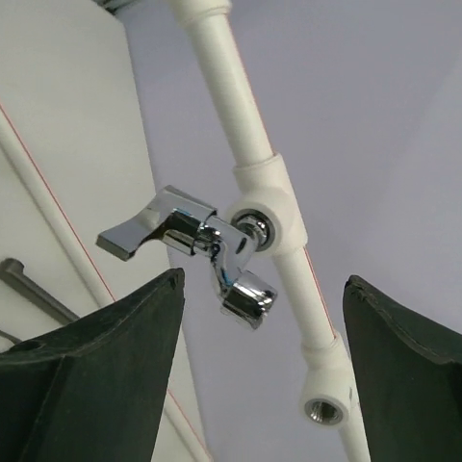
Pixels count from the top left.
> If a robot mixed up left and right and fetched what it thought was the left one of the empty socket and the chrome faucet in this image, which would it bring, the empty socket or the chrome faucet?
the empty socket
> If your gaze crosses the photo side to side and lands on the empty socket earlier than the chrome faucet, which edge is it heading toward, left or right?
left
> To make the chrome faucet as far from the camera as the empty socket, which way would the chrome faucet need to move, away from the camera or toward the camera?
away from the camera
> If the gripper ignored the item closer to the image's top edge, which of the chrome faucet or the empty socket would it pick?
the empty socket
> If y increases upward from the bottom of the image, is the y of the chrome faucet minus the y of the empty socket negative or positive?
positive
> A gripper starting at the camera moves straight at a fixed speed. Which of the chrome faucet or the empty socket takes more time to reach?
the empty socket
